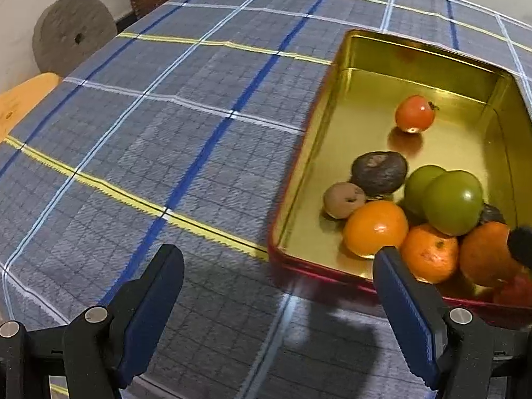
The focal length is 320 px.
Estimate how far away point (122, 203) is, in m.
0.227
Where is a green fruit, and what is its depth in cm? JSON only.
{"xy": [452, 202], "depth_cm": 15.5}
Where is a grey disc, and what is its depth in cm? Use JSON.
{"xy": [78, 24], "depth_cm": 121.9}
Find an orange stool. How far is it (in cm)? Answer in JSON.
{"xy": [1, 114], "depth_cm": 56.7}
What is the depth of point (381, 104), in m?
0.286
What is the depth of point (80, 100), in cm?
31.1
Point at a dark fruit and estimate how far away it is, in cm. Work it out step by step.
Position in the image: (379, 174)
Edge pixels: (351, 174), (406, 174)
Size in the image = 406 - 351 = 55 px
Physical size ≈ 3.7 cm
Depth = focal length · physical size / size in the image = 320 · 3.7 / 55 = 21.5 cm
